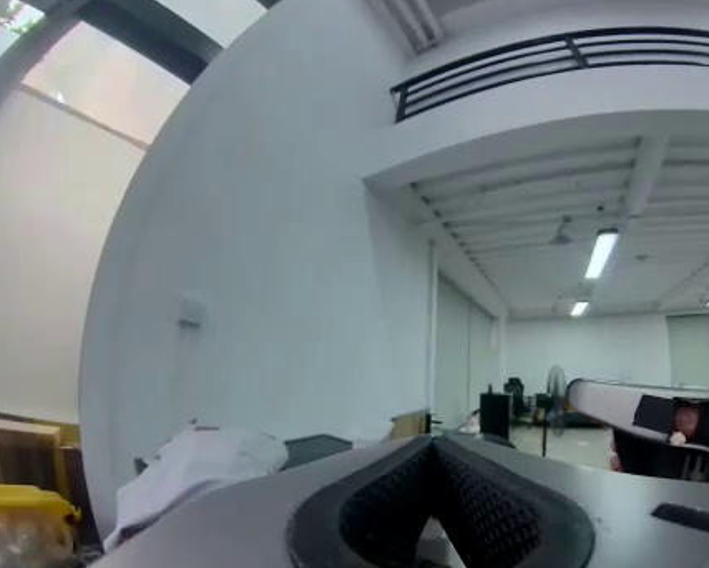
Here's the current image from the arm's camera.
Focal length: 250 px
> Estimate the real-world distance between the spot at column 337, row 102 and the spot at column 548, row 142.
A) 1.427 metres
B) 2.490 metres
A
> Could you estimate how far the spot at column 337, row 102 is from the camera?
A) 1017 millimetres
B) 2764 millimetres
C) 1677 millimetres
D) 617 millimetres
C
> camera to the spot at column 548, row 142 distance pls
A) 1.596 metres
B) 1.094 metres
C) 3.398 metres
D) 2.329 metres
B
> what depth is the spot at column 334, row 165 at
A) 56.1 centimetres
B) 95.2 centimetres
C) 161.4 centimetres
C
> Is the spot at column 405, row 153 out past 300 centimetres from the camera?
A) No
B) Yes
A
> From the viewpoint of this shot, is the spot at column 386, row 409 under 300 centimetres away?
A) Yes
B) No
A
